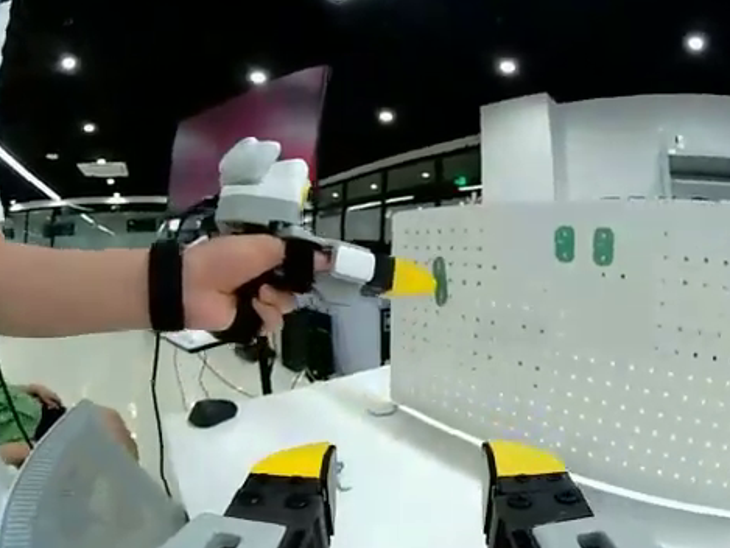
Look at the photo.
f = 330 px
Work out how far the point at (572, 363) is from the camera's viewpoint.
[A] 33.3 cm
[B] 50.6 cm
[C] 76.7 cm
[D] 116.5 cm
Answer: A
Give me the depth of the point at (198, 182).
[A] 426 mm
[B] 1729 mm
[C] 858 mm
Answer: C
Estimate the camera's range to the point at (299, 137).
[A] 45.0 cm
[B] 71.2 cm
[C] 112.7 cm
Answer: B
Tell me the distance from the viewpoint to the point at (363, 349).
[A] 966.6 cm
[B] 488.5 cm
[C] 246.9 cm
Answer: C
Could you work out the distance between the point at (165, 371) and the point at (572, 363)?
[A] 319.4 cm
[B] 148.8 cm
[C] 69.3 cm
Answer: A
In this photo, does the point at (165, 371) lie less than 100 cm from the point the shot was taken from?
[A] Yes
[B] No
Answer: B
